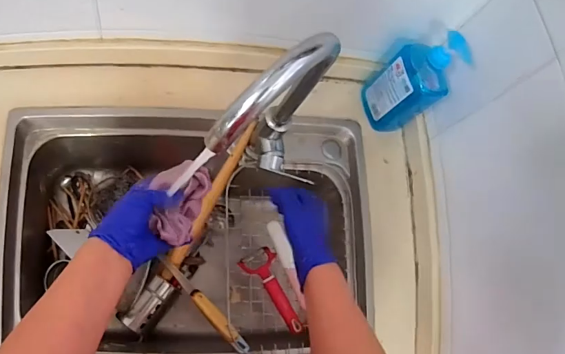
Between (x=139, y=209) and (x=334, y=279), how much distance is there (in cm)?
23.4

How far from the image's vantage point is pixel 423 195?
74.5 centimetres

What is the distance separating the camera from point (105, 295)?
369 mm

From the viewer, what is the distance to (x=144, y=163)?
0.802 m

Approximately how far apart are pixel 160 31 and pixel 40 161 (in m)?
0.310

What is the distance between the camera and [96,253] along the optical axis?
388mm

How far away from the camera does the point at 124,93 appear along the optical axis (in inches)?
26.25

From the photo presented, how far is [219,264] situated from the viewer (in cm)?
83.1

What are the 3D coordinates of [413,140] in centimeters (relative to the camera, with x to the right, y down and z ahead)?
(25.4, -7.1, 79.2)

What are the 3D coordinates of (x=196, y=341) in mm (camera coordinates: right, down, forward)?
(-151, 302, 728)

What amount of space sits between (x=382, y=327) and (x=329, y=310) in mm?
297

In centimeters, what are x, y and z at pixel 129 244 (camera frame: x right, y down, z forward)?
(-15.4, 6.9, 40.8)

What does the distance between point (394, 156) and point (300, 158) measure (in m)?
0.187

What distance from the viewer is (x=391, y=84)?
69.0 centimetres

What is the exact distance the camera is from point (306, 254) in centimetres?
50.8

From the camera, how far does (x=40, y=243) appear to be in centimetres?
64.7
